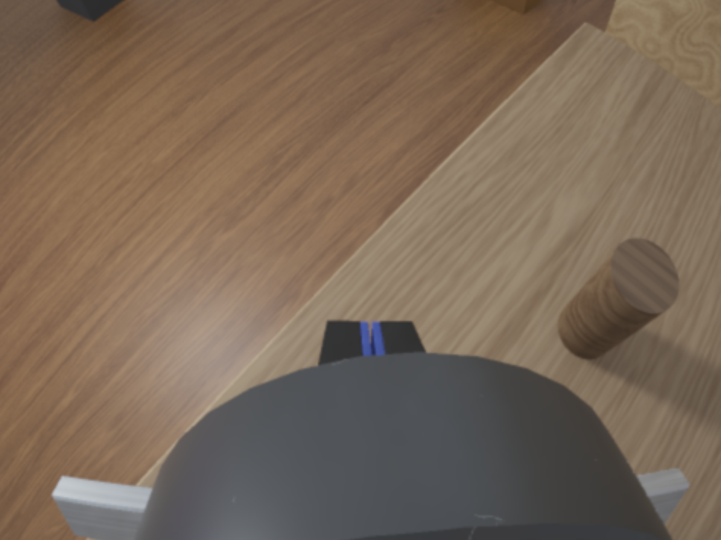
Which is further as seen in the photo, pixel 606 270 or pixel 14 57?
pixel 14 57

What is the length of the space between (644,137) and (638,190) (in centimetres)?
4.6

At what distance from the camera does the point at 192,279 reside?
44.88 inches

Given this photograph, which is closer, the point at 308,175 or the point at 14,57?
the point at 308,175

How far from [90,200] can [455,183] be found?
1.38 meters

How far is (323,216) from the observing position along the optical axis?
119.0cm

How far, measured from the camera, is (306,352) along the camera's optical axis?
0.687ft

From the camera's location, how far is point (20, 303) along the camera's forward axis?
115.4 centimetres

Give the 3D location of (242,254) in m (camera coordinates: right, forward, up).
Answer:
(-0.296, 1.159, 0.041)

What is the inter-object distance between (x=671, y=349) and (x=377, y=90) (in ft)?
4.34

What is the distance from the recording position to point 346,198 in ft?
3.97

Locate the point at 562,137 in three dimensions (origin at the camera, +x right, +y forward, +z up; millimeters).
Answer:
(119, 255, 80)

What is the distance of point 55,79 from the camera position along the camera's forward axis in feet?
5.30

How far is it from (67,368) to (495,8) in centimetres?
186.3

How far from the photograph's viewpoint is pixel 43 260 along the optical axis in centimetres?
121.0

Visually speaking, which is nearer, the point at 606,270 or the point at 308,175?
the point at 606,270

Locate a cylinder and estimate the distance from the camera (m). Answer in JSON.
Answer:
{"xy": [619, 298], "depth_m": 0.149}

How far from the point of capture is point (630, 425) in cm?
18.4
